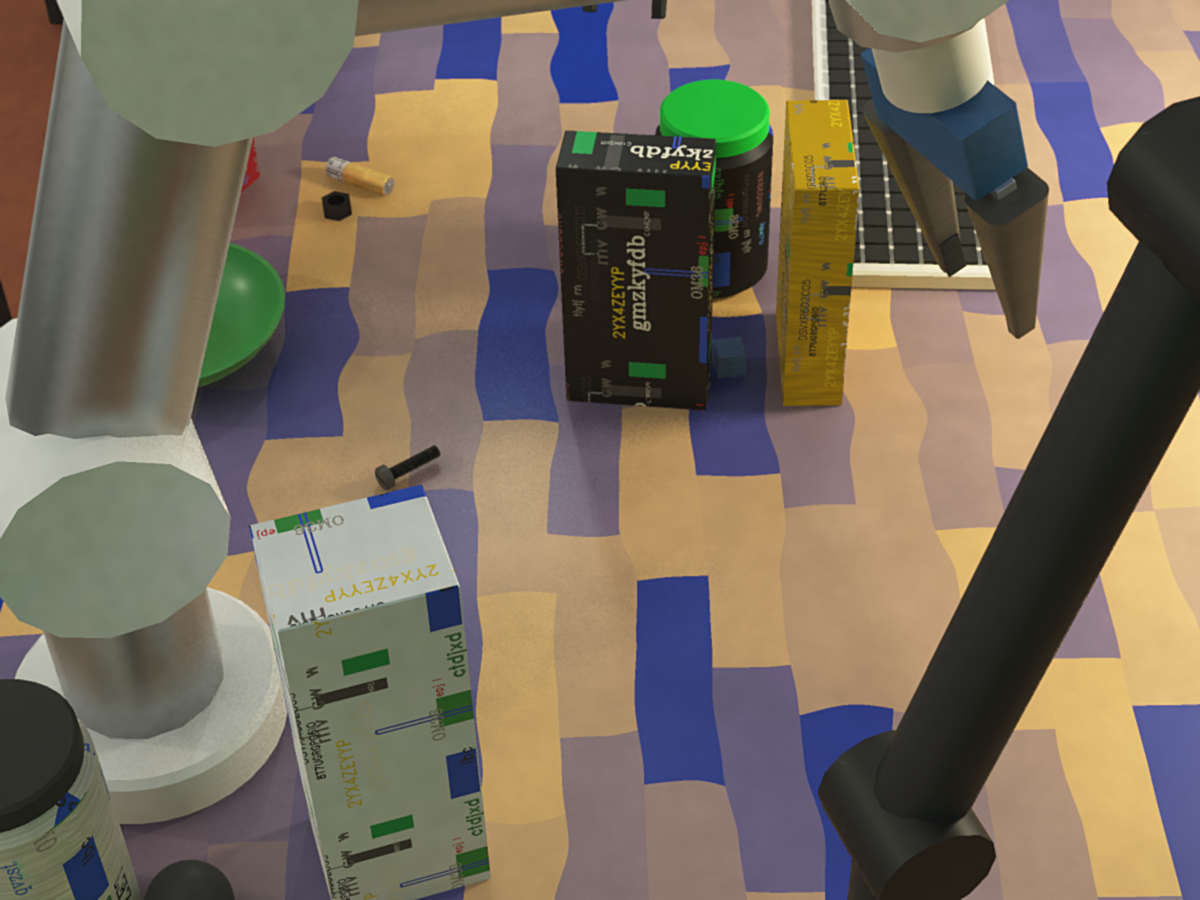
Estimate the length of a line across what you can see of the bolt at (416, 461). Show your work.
Physical size ~ 4.3 cm
Edge pixels: (377, 481), (439, 450)
Size in the image = sqrt((439 - 377)**2 + (481 - 450)**2) = 69 px
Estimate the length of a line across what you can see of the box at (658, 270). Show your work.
Physical size ~ 8.9 cm
Edge pixels: (560, 269), (712, 272)
Size in the image = sqrt((712 - 560)**2 + (272 - 269)**2) = 152 px
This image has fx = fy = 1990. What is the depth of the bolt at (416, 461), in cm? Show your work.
Distance from the camera = focal length * physical size / size in the image = 1990 * 4.3 / 69 = 124.0 cm
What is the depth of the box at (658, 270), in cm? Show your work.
Distance from the camera = focal length * physical size / size in the image = 1990 * 8.9 / 152 = 116.5 cm
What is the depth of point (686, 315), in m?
1.171
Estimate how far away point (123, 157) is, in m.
0.789
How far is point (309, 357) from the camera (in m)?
1.267
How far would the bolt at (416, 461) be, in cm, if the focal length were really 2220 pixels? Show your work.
Distance from the camera = focal length * physical size / size in the image = 2220 * 4.3 / 69 = 138.3 cm
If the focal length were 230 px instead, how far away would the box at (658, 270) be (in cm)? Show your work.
Distance from the camera = focal length * physical size / size in the image = 230 * 8.9 / 152 = 13.5 cm
